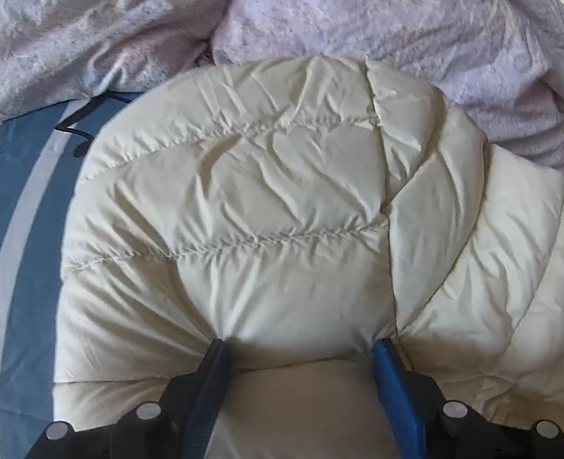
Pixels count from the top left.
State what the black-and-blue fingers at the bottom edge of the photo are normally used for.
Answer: Gripping and picking up objects
Say the depth of point (462,64). In cm, please. Number only.
Answer: 30.5
How far does the cream quilted puffer jacket at pixel (285,217) lie from the point of view of this shot in cm? Number only.
Answer: 11.2
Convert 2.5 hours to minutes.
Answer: 150 minutes
What's nearer the camera in this picture, point (264,413) or point (252,81)?
Answer: point (264,413)
Quick one: depth of point (168,44) in cm? Number only.
Answer: 30.2
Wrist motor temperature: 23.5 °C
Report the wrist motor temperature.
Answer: The wrist motor temperature is 23.5 °C.
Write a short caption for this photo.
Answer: Gripper reaching over a puffy cream garment
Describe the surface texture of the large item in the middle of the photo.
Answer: Quilted and puffy, with stitched seams
